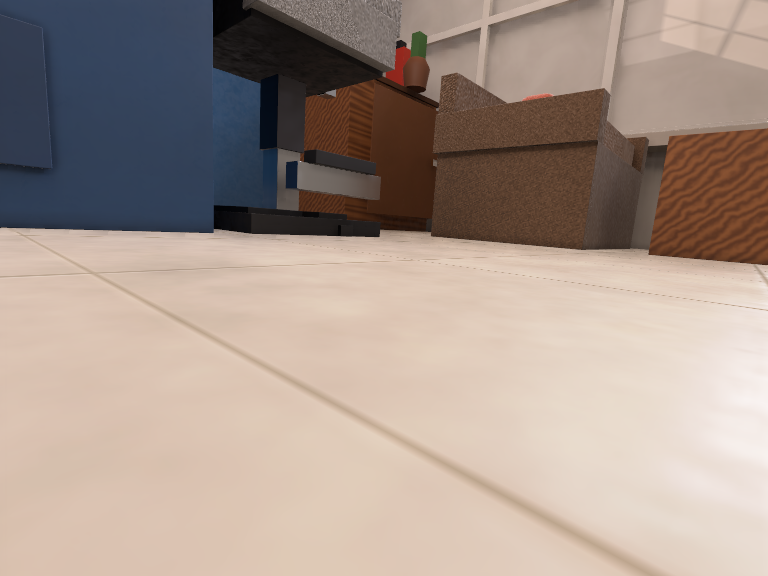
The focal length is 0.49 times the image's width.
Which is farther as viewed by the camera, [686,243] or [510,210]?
[510,210]

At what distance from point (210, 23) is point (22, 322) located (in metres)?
1.06

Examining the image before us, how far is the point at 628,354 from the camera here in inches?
8.02

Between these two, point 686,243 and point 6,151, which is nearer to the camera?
point 6,151

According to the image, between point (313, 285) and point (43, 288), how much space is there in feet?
0.61

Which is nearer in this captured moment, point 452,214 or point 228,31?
point 228,31

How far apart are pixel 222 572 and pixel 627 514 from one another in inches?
3.25

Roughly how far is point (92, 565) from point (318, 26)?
1411mm

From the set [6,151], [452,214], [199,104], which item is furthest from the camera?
[452,214]

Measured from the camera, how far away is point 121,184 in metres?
0.88

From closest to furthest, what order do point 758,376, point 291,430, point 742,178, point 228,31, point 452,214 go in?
point 291,430 < point 758,376 < point 228,31 < point 742,178 < point 452,214

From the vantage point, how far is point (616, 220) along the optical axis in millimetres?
2055

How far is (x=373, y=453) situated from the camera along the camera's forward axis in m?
0.10

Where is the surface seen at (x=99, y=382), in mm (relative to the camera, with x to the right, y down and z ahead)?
(-95, 32, 131)

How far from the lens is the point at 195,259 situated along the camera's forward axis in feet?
1.55

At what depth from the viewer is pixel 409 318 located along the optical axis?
0.25 metres

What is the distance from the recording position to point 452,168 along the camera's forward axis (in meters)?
2.08

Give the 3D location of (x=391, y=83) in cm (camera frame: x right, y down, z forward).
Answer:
(5.8, -157.4, 300.9)

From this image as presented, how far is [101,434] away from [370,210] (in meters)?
2.81

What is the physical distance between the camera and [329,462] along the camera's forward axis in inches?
3.79

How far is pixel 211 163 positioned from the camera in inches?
40.15

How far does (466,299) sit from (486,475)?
241mm

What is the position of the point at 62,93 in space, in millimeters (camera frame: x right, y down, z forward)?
(-645, -390, 784)
